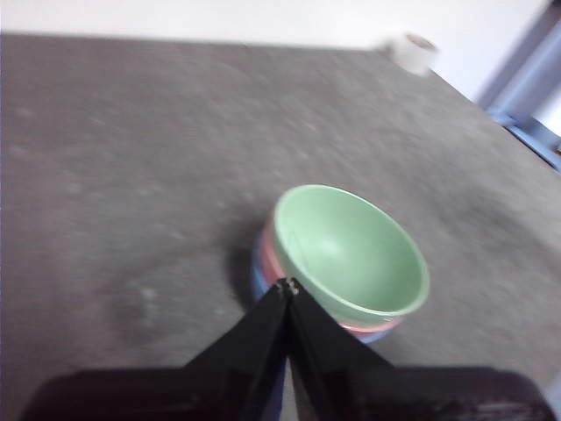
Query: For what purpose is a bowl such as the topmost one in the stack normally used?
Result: It is normally used for holding food.
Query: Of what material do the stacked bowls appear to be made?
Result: The stacked bowls appear to be made of plastic.
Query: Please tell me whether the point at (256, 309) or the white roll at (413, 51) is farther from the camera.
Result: the white roll at (413, 51)
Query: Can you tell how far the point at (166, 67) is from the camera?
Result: 67.7 cm
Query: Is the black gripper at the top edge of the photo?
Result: No, it is at the bottom edge.
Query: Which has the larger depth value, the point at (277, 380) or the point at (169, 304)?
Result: the point at (169, 304)
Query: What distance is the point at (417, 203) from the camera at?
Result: 63.7 cm
